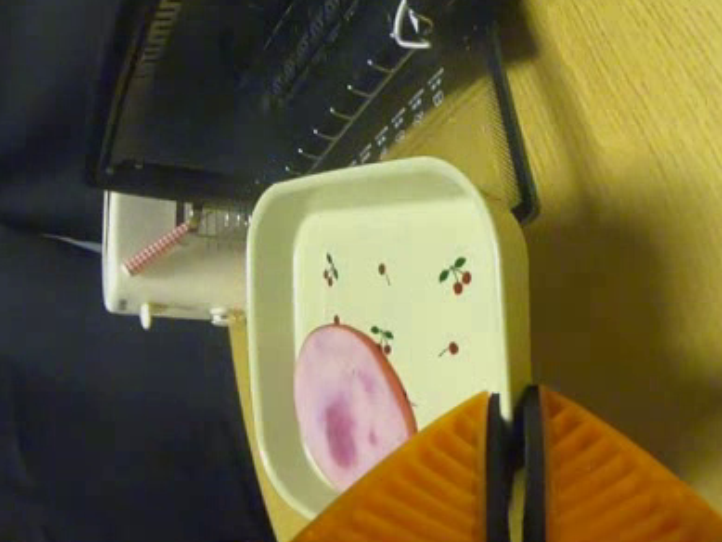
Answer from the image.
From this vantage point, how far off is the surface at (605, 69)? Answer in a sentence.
I'd estimate 21.5 centimeters.
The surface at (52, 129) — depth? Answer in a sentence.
It's roughly 84.6 centimeters from the lens.
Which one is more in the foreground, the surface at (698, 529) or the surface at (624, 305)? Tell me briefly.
Going with the surface at (698, 529).
